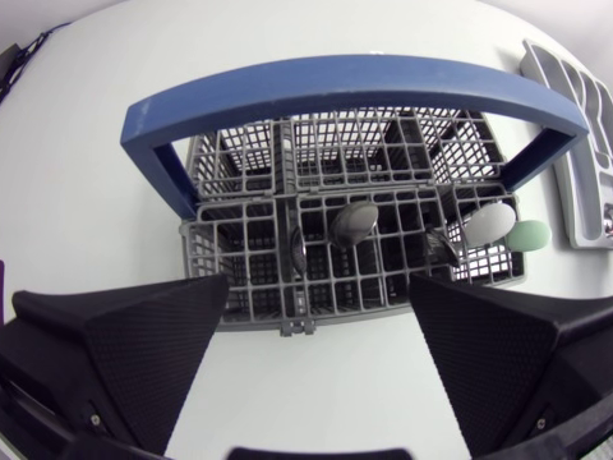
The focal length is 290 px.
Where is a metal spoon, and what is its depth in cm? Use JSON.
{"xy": [356, 220], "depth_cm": 13.9}
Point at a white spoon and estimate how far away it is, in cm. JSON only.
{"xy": [488, 224], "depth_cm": 14.4}
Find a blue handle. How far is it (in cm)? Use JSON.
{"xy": [356, 87], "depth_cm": 7.4}
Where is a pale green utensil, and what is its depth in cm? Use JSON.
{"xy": [530, 237], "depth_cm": 14.9}
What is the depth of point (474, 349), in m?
0.062
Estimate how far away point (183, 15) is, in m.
0.383
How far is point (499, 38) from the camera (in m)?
0.417
